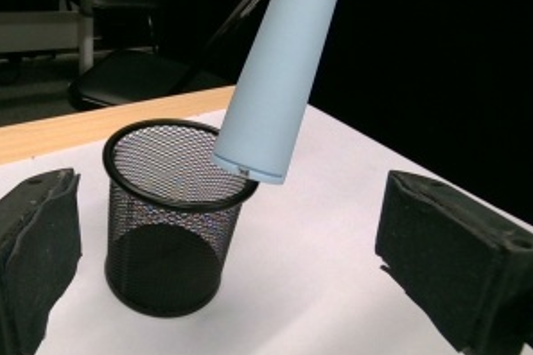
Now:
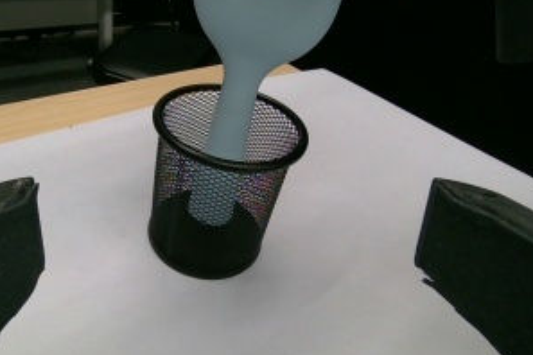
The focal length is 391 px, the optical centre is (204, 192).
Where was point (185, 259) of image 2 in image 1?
[142, 297]
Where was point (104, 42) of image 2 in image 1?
[85, 65]
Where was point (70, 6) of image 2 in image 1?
[51, 30]
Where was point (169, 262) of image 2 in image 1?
[126, 301]
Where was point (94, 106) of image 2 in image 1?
[61, 136]
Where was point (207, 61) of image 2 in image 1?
[183, 88]
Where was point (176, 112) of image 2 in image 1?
[129, 148]
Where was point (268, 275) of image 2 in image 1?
[227, 311]
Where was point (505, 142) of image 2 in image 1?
[468, 169]
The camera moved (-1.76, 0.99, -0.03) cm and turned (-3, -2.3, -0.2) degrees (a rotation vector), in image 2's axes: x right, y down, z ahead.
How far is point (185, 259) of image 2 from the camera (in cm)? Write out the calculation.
Same point in image 1: (142, 297)
Lens distortion: small
Corrected for the turn = (142, 297) rotated by (3, 2.3, 0.2) degrees = (158, 275)
Parallax in x = 158 - 185 = -27 px
Pixels from centre = 158 - 204 = -46 px
Depth = (focal length · move right - pixels from centre · move ahead) / parallax = (391 · (-1.76) - (-46) · (-0.03)) / (-27) = (-688.16 - 1.38) / (-27) = -689.54 / (-27) = 25.5 cm
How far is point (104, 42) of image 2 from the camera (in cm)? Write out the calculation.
Same point in image 1: (85, 65)
Lens distortion: small
Corrected for the turn = (85, 65) rotated by (3, 2.3, 0.2) degrees = (100, 43)
Parallax in x = 100 - 104 = -4 px, too small to triangulate
Depth by eye ≈ 167.4 cm
